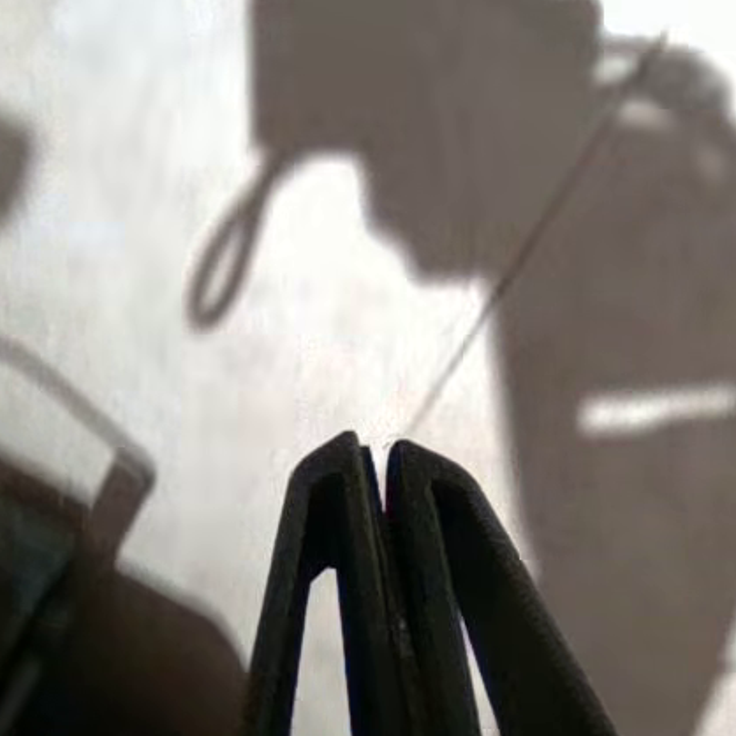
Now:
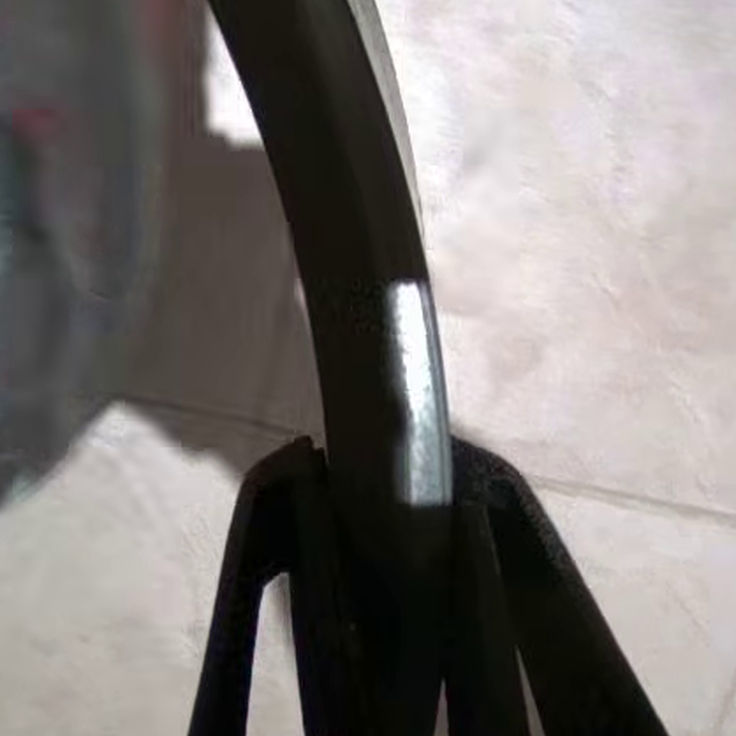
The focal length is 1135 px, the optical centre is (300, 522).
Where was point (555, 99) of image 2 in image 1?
out of view
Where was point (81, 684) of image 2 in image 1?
[282, 349]
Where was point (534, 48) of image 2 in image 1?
out of view
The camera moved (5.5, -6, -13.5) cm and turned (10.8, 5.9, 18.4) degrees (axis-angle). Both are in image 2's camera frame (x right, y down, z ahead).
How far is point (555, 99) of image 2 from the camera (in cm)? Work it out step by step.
Same point in image 1: out of view, so can't triangulate
Depth by eye: about 53.6 cm
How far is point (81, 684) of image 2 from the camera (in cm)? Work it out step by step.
Same point in image 1: (282, 349)
Lens distortion: small
With the camera's turn undone = (282, 349) rotated by (-10.8, -5.9, -18.4) degrees = (147, 593)
Disparity in y = 593 - 684 = -91 px
Pixels from centre = 593 - 522 = 71 px
Depth = (focal length * move down - pixels from centre * move ahead) / disparity = (1135 * (-6) - 71 * (-13.5)) / (-91) = (-6810 - (-958.5)) / (-91) = -5851.5 / (-91) = 64.3 cm
